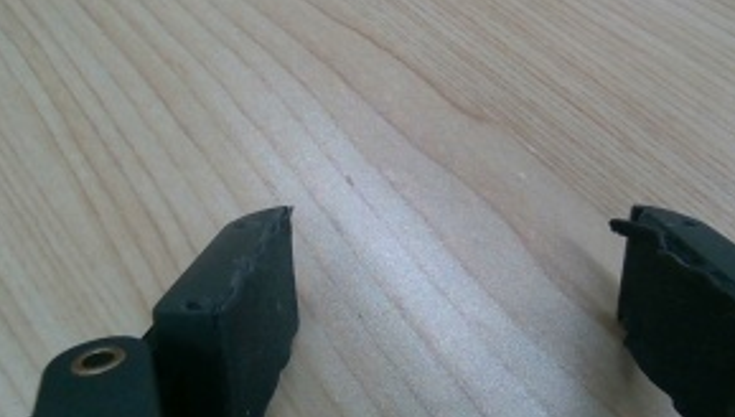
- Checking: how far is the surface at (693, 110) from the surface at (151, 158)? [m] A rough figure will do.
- It comes to 0.13 m.
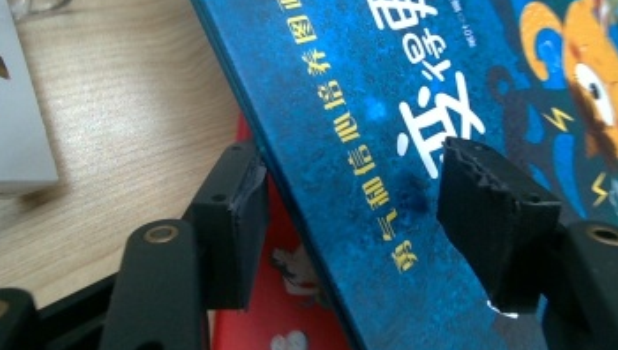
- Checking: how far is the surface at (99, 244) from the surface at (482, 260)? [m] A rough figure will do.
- It comes to 0.11 m.
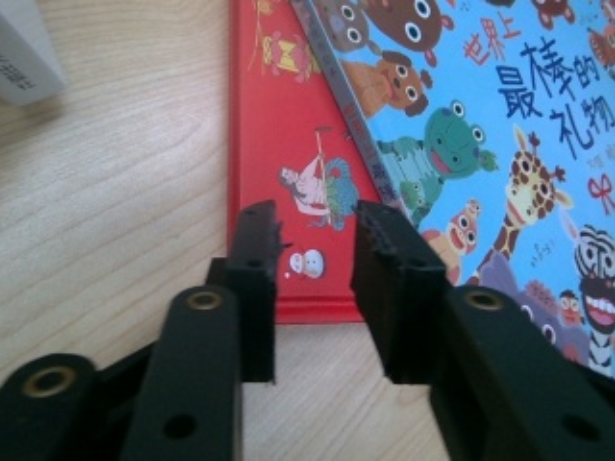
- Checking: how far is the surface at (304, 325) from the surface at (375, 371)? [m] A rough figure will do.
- It comes to 0.04 m.
